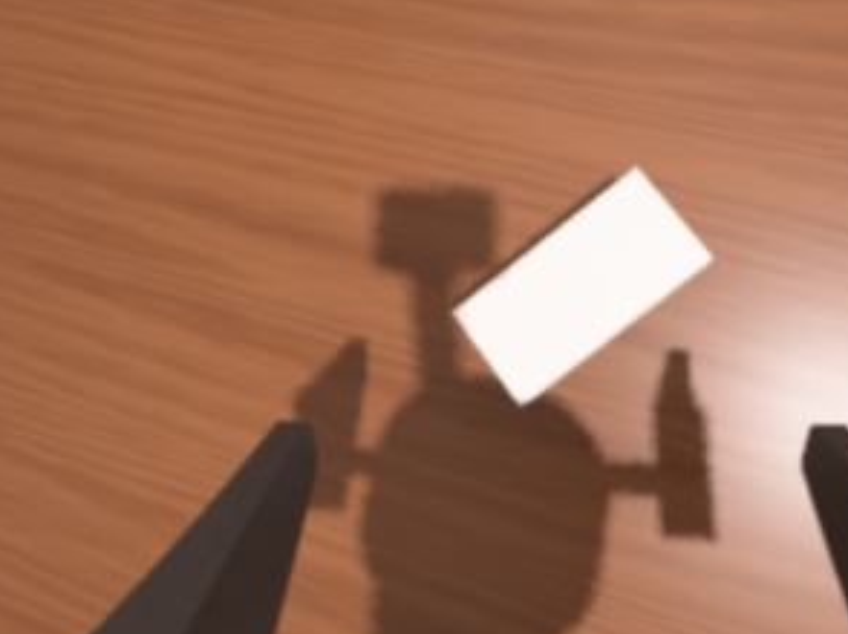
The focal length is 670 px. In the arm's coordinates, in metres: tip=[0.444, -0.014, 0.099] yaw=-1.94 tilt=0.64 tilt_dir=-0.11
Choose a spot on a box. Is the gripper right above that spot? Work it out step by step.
Box: at (581, 286)
Where the gripper would land if lowered straight down: (596, 397)
Error right in the image ≈ -0.001 m
Error up in the image ≈ 0.033 m
Image right, in the arm's axes = (cos(yaw), sin(yaw)) = (cos(-1.94), sin(-1.94)) = (-0.361, -0.933)
Image up, in the arm's axes = (-sin(yaw), cos(yaw)) = (0.933, -0.361)
Move = error right * image right + error up * image up = -0.001 * (-0.361, -0.933) + 0.033 * (0.933, -0.361) = (0.031, -0.011) m
Goal = tip + move = (0.444, -0.014) + (0.031, -0.011) = (0.475, -0.025) m
Distance to move = sqrt(0.031^2 + (-0.011)^2) = 0.033 m
Lined up (within 0.02 m)? 0.033 >= 0.02, so no
